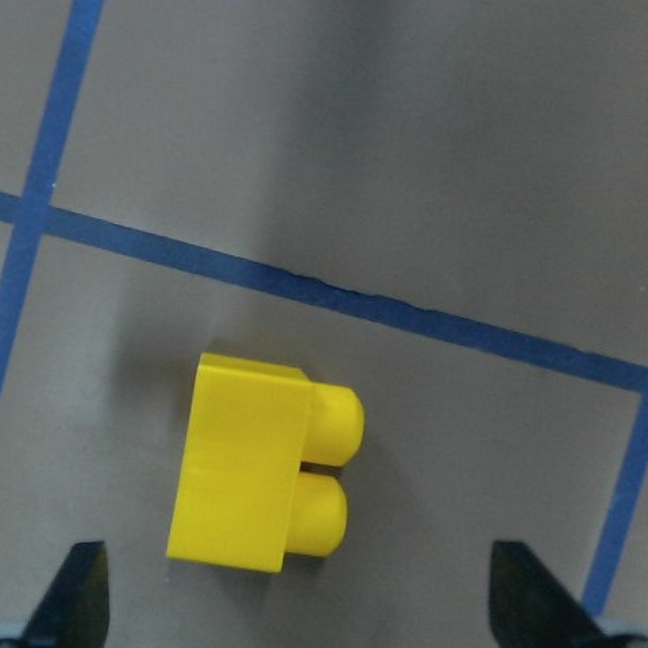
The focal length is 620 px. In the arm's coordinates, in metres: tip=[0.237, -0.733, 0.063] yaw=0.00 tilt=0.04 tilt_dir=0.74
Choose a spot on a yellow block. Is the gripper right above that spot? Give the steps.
Yellow block: at (246, 509)
Going straight down, the gripper lands at: (294, 515)
Error right in the picture ≈ -0.014 m
Error up in the picture ≈ 0.003 m
Picture right, in the arm's axes = (cos(yaw), sin(yaw)) = (cos(0.00), sin(0.00)) = (1.000, 0.000)
Picture up, in the arm's axes = (-sin(yaw), cos(yaw)) = (0.000, 1.000)
Move = error right × picture right + error up × picture up = -0.014 × (1.000, 0.000) + 0.003 × (0.000, 1.000) = (-0.014, 0.003) m
New position = tip + move = (0.237, -0.733) + (-0.014, 0.003) = (0.223, -0.730) m
Distance to move = √((-0.014)² + 0.003²) = 0.014 m
Lined up (within 0.02 m)? 0.014 < 0.02, so yes
